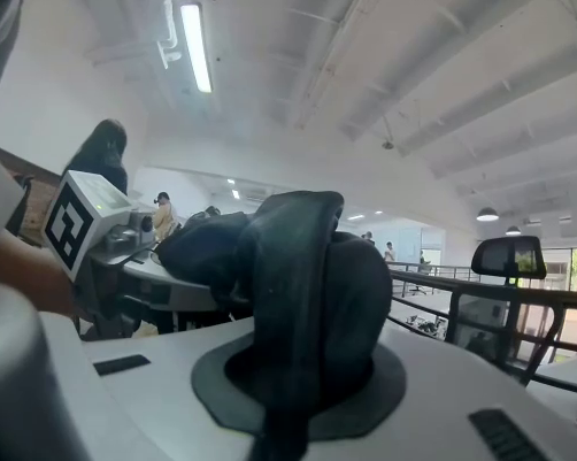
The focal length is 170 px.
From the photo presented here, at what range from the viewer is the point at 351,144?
3.340 metres

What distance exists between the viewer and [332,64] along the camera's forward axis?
64.22 inches

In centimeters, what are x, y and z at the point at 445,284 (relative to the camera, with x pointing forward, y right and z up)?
(78.1, 93.2, -33.7)

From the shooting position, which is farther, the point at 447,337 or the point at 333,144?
the point at 333,144

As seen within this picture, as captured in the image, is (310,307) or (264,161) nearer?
(310,307)

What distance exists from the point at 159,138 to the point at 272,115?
7.303ft

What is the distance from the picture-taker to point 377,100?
7.280ft

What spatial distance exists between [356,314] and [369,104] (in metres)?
3.417

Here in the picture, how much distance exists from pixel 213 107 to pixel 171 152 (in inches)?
43.91

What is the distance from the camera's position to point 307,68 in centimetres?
184.3

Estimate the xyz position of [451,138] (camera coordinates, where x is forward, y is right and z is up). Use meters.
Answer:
(2.405, 3.292, 1.904)

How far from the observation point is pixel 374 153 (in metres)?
3.426

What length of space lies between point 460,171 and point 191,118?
19.885 feet

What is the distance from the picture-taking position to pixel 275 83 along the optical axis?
7.237 ft

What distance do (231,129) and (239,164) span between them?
0.730 meters

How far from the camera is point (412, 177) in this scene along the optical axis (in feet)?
11.876

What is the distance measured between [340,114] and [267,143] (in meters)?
1.502

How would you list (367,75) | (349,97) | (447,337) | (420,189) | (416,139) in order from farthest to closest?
(420,189)
(416,139)
(349,97)
(367,75)
(447,337)

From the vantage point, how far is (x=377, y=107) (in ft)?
7.722

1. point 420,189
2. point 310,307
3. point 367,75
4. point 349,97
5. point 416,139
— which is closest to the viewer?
point 310,307

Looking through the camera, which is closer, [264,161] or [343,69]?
[343,69]

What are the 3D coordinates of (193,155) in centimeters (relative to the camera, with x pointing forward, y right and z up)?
(290.8, -177.7, 135.9)

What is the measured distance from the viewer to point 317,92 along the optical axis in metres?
2.149
